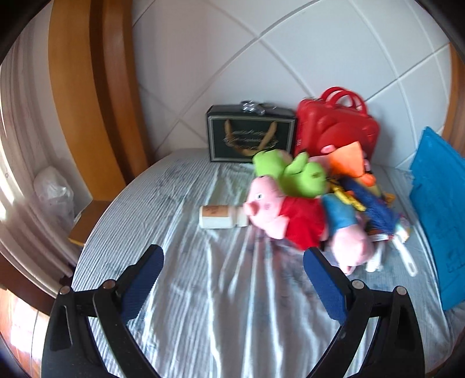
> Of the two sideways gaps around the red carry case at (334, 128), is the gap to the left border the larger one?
yes
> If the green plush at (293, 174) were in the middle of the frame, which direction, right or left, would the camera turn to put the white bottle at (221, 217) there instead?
left
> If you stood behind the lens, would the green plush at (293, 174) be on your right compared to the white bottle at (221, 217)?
yes
